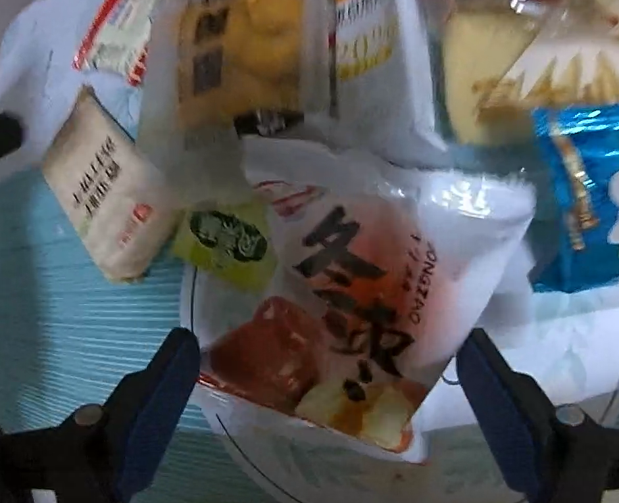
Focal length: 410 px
- Is the surface at [24, 321] more distant from the camera than 50 centimeters?
(1) Yes
(2) No
- 2
- What's the distance to the surface at [385, 377] from the camera position?
(1) 6.7 centimeters
(2) 4.5 centimeters
(3) 10.1 centimeters
(4) 3.0 centimeters
- 3
- what depth is the surface at [29, 405] at
(1) 15.4 centimeters
(2) 23.6 centimeters
- 2
- Tell which is farther away: the surface at [68, 203] or the surface at [24, 161].
(1) the surface at [24, 161]
(2) the surface at [68, 203]
- 1
- The surface at [80, 52] — depth?
(1) 21.9 centimeters
(2) 31.9 centimeters
(3) 15.1 centimeters
- 1
